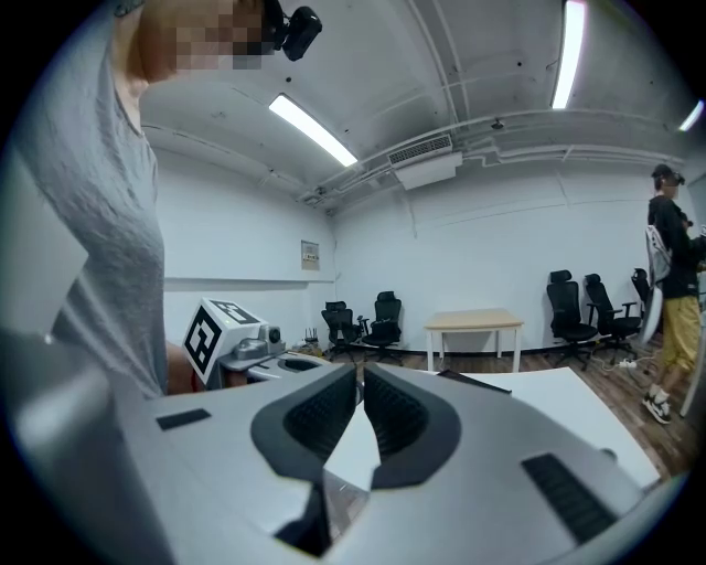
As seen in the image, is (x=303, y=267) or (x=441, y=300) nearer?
(x=441, y=300)

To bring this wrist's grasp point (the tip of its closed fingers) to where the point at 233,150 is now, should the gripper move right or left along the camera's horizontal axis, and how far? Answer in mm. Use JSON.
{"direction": "left", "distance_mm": 1434}

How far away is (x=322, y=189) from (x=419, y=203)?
5.135 feet

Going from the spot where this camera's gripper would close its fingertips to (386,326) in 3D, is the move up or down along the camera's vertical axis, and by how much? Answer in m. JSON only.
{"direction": "down", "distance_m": 0.605}

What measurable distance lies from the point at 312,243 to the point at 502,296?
10.350 feet

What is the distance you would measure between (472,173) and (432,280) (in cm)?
182.2

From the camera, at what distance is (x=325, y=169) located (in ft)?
7.731

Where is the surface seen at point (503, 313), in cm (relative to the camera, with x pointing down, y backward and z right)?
(37.9, -150.0, 169.2)

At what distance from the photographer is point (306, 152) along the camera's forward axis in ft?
6.495

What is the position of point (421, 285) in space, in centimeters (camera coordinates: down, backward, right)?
(7.3, -246.8, 104.4)

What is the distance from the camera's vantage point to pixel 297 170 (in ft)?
7.326

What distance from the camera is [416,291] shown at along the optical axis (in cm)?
251.4

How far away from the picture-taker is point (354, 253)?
10.358 ft

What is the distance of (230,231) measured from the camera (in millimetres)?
1823

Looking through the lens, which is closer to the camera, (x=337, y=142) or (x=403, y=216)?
(x=337, y=142)

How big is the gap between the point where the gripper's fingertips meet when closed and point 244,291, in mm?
2380

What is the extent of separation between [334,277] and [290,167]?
2138mm

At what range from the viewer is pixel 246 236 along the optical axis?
200.6cm

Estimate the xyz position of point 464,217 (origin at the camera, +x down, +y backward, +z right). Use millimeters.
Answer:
(-926, -2114, 1632)

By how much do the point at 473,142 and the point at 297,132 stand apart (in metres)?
2.265

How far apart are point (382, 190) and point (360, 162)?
924 millimetres

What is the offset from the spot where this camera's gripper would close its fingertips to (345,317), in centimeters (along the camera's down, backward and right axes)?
(49.4, -233.7, -12.0)

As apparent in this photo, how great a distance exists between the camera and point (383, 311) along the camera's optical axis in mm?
2638

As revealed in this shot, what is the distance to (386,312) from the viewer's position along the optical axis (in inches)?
102.48

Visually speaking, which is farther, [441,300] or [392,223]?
[392,223]

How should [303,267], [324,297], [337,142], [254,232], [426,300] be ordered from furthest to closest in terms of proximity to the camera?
[324,297] > [303,267] > [426,300] > [254,232] > [337,142]

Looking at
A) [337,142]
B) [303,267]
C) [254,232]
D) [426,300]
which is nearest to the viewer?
[337,142]
